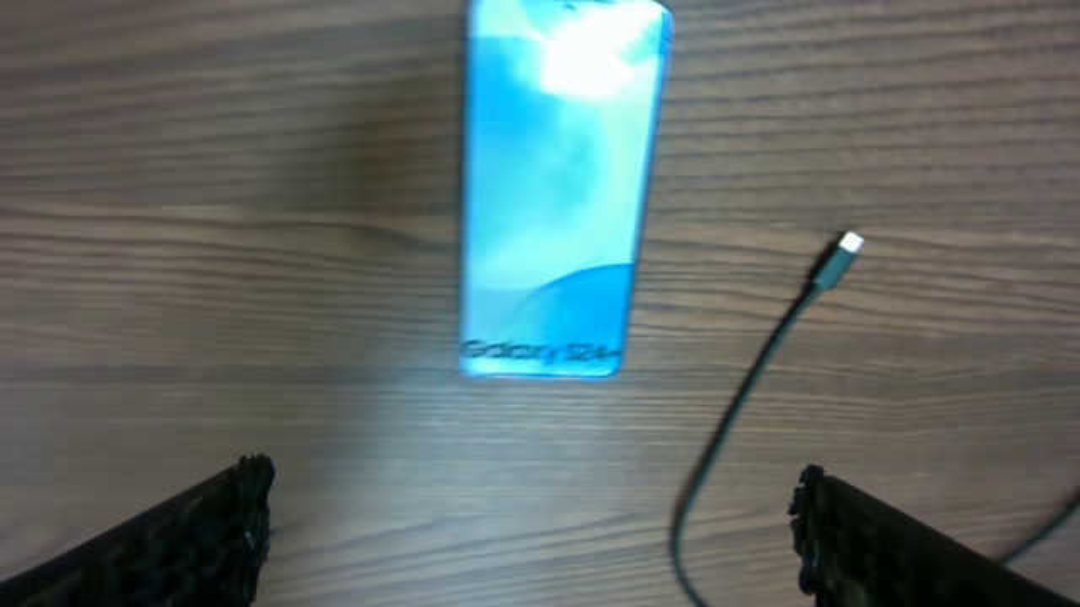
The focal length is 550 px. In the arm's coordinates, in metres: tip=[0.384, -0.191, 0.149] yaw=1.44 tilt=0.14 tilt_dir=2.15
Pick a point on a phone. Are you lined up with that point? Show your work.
Phone: pixel (567, 56)
Where the gripper would land: (503, 261)
Gap right in the picture: about 0.025 m
Gap up in the picture: about 0.079 m
Picture right, in the arm's axes = (cos(yaw), sin(yaw)) = (cos(1.44), sin(1.44)) = (0.130, 0.991)
Picture up, in the arm's axes = (-sin(yaw), cos(yaw)) = (-0.991, 0.130)
Move = gap right * picture right + gap up * picture up = 0.025 * (0.130, 0.991) + 0.079 * (-0.991, 0.130) = (-0.075, 0.035) m
Goal = tip + move = (0.384, -0.191) + (-0.075, 0.035) = (0.309, -0.156) m
Length of the move = sqrt((-0.075)^2 + 0.035^2) = 0.083 m
Lined up (within 0.02 m)? 0.083 >= 0.02, so no
